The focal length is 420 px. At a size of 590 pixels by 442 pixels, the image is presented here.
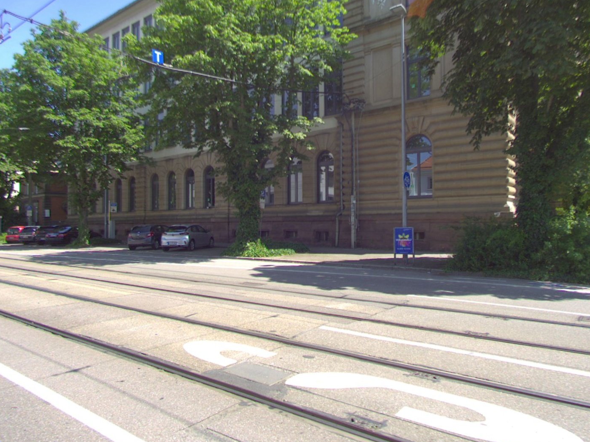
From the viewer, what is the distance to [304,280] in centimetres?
1119

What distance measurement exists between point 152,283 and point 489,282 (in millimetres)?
8715

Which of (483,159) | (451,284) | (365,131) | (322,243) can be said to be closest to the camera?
(451,284)

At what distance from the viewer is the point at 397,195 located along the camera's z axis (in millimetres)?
20624

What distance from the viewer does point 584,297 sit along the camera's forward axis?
8.33 meters

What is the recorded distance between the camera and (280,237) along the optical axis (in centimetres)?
2550

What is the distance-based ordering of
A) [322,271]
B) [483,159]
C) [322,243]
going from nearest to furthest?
[322,271], [483,159], [322,243]

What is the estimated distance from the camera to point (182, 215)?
3178cm

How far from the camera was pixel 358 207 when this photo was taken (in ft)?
72.0

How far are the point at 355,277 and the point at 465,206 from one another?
9.26 m

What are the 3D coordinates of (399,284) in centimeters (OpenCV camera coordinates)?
(257, 152, 1036)

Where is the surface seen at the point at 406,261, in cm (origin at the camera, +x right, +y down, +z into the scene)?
(385, 135, 1446)

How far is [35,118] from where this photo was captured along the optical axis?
27.0 m

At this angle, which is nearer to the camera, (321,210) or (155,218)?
(321,210)

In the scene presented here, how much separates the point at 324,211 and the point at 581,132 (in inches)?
558

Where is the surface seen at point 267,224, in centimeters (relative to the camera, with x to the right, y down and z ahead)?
(-168, 23, 2623)

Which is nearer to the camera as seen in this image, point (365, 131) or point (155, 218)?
point (365, 131)

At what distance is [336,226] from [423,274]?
10.1m

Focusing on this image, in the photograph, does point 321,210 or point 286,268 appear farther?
point 321,210

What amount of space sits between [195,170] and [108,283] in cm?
2065

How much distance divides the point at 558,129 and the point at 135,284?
1258cm

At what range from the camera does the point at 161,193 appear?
33.5 metres

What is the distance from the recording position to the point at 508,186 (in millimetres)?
17630
